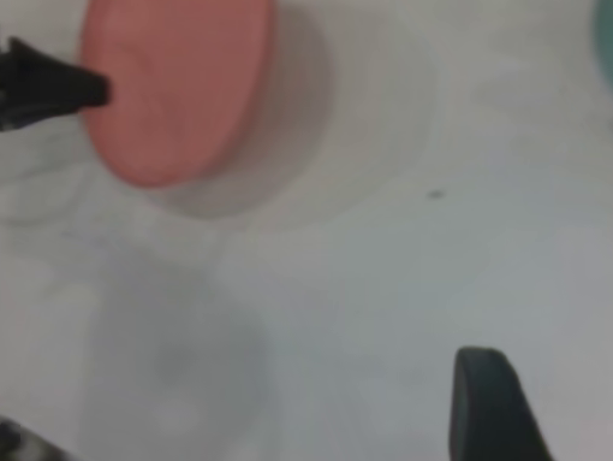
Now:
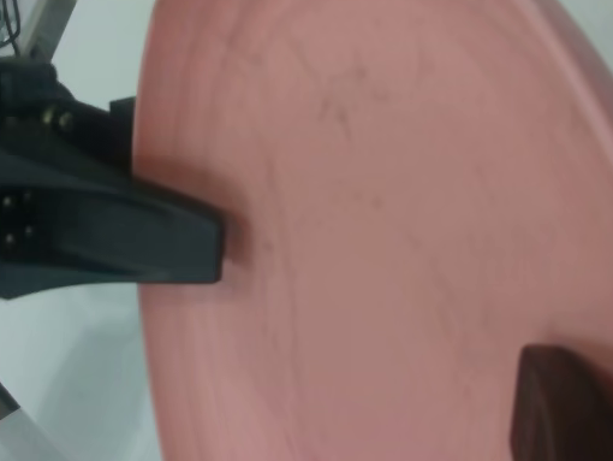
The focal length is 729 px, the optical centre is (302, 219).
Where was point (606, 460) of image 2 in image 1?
on the gripper
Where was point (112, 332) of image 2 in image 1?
out of view
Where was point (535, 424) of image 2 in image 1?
on the gripper
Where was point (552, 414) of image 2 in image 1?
on the gripper
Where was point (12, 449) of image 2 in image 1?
out of view
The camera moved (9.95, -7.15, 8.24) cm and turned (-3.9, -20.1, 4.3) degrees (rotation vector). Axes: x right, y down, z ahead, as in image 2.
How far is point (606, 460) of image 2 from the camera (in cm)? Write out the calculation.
Match in image 1: it moves with the camera, so can't triangulate
Depth ≈ 9.0 cm
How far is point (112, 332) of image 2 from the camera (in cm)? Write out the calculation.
Match in image 1: out of view, so can't triangulate
Depth ≈ 57.3 cm
